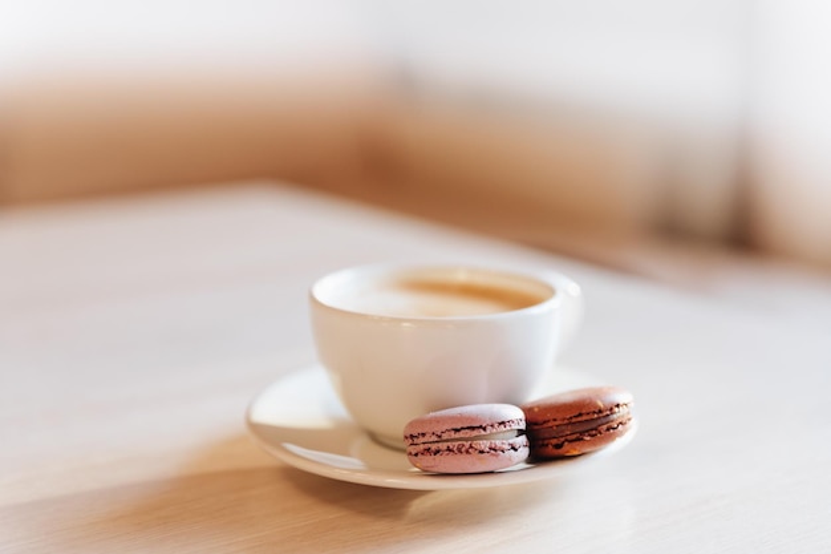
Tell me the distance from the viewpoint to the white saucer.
63.4 centimeters

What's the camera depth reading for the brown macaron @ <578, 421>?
59.7 centimeters

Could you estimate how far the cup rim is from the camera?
70.5 centimeters

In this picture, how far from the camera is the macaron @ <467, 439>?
58.2 centimeters

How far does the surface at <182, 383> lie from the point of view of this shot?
74.6 centimeters

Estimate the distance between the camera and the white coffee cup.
61.9 centimeters

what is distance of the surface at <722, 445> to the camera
66.5 centimeters

